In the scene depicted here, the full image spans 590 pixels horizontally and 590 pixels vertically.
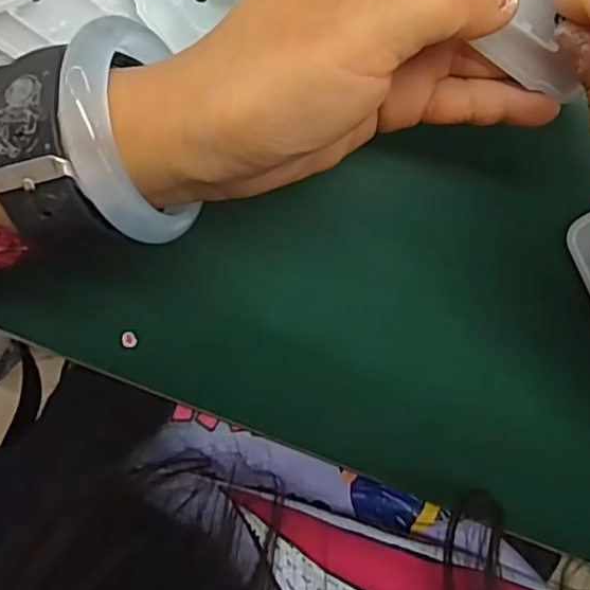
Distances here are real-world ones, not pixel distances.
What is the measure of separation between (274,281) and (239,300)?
15 millimetres

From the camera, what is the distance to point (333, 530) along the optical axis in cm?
22.5

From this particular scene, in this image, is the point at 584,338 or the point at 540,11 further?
the point at 584,338

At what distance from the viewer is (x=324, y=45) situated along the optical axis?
0.463ft

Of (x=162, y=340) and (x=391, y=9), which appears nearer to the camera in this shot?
(x=391, y=9)

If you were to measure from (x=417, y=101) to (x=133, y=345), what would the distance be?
0.484ft

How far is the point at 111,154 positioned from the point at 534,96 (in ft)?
0.420

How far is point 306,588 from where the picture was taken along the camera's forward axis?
20.6 cm

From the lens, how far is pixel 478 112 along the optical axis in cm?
19.0

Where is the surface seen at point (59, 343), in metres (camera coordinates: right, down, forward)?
(-0.089, 0.017, 0.260)

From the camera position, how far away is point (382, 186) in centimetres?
24.4

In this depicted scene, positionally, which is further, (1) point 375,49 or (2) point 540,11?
(2) point 540,11

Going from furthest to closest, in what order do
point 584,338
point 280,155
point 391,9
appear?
point 584,338, point 280,155, point 391,9

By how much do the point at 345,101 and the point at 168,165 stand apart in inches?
2.00

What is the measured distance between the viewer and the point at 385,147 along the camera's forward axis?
0.239 m

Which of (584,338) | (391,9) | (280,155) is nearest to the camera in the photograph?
(391,9)

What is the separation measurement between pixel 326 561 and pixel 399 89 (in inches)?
5.97

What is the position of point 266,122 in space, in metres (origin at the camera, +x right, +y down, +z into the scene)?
(-0.007, -0.043, 0.152)

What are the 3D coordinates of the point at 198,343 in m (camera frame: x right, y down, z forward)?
(-0.037, 0.018, 0.261)

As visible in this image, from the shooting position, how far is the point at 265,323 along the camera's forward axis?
257mm

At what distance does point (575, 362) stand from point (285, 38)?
190 millimetres

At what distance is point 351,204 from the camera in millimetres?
247

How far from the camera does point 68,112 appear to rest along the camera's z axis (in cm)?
16.2
